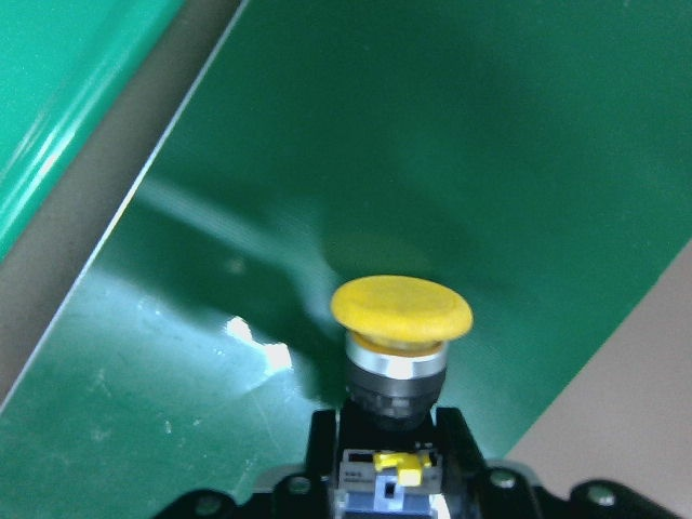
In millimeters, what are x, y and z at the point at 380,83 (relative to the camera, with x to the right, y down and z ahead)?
(8, -47, 134)

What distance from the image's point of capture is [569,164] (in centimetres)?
14.8

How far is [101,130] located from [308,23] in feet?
0.34

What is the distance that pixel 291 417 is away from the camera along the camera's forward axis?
0.535ft

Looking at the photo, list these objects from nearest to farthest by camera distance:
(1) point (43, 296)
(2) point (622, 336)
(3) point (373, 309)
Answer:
(3) point (373, 309), (1) point (43, 296), (2) point (622, 336)

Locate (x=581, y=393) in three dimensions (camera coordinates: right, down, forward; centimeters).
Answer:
(12.4, 7.1, 26.9)

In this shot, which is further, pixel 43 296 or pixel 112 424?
pixel 43 296

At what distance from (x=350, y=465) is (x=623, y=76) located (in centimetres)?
13.2

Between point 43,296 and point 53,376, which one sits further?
point 43,296

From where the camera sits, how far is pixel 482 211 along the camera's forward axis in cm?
14.9

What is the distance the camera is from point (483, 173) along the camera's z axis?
0.15 m

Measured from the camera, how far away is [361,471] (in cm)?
13.2

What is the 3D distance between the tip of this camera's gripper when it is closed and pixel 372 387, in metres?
0.03

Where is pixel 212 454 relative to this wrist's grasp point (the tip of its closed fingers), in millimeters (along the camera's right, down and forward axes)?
(-56, 6, 3)

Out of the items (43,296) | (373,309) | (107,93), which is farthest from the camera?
(43,296)

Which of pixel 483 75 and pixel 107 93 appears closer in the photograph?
pixel 483 75

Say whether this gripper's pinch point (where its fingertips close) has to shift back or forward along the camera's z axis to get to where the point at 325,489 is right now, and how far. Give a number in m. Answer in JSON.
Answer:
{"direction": "back", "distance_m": 0.045}

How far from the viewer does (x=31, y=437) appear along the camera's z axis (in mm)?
152

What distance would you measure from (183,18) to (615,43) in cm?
14.2

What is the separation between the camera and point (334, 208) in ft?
0.47

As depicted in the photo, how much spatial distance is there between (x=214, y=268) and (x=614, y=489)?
0.11m

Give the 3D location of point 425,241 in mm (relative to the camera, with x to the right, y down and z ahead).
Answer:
(23, -5, 150)

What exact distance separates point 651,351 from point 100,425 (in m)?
0.26

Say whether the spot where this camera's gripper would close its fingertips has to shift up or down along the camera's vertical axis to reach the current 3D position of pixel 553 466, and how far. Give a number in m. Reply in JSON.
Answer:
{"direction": "down", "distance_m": 0.059}

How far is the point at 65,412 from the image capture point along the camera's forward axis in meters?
0.15

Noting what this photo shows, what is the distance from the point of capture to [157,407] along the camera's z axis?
15.5 centimetres

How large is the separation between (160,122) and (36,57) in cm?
4.5
